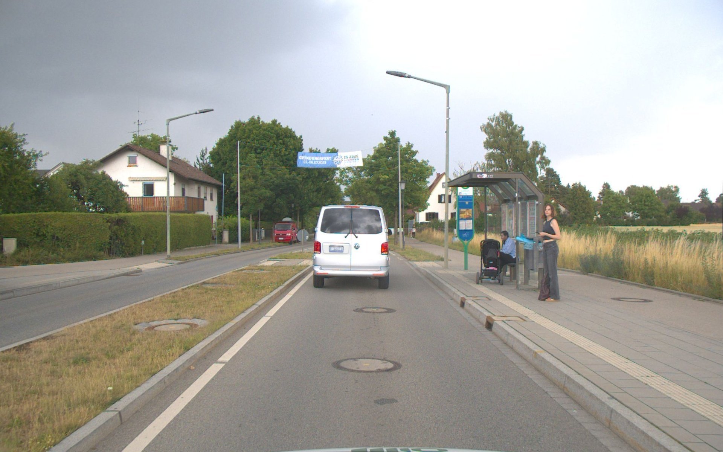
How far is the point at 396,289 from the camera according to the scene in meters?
14.7

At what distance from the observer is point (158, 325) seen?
9046 millimetres

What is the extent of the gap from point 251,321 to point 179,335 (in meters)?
1.70

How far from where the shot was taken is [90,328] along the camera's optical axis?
8541mm

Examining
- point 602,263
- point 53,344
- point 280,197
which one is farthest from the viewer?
point 280,197

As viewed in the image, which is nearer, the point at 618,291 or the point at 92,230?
the point at 618,291

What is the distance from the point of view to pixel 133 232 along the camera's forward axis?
29.1 m

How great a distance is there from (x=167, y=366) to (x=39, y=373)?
50.3 inches

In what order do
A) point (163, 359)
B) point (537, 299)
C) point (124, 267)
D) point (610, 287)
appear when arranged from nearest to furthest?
point (163, 359), point (537, 299), point (610, 287), point (124, 267)

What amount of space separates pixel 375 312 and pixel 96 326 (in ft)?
15.0

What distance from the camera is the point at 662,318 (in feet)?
31.0

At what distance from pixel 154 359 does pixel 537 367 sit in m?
4.16

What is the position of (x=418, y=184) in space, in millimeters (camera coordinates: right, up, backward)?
(4687, 3331, -55732)

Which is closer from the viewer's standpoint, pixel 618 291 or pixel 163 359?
pixel 163 359

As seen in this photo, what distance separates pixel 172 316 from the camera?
385 inches

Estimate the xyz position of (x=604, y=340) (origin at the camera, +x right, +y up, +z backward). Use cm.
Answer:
(293, -139, -750)

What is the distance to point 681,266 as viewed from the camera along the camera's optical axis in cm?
1433

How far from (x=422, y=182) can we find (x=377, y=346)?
48474 millimetres

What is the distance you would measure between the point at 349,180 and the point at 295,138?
51.6ft

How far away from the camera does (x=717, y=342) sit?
293 inches

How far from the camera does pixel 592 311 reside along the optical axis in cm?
1013

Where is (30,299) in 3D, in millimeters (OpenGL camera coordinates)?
(-7613, -1656, -13743)

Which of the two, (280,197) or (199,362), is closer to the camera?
(199,362)
